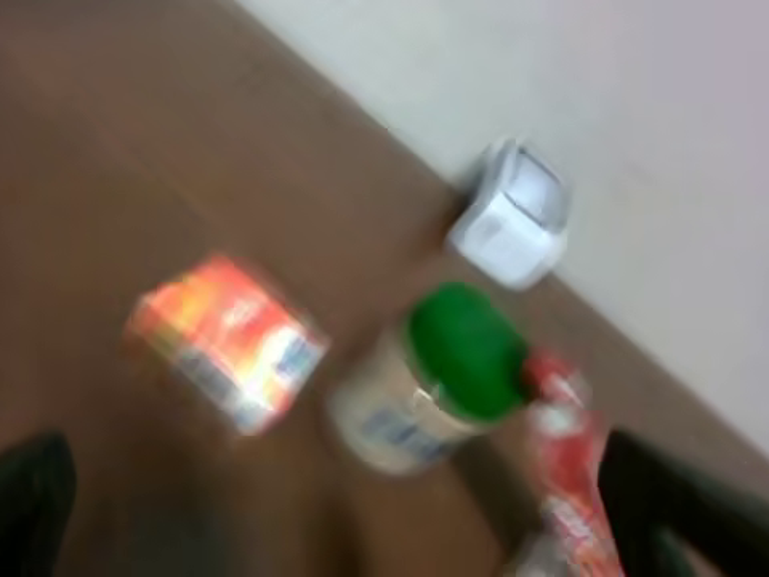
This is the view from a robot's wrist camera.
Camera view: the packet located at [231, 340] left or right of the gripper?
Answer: left
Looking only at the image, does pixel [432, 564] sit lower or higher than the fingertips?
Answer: lower
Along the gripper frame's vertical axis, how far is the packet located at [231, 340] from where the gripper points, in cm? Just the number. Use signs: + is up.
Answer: -4.5
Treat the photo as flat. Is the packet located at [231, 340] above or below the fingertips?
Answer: above
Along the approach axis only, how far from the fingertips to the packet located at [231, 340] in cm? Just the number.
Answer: 12.5
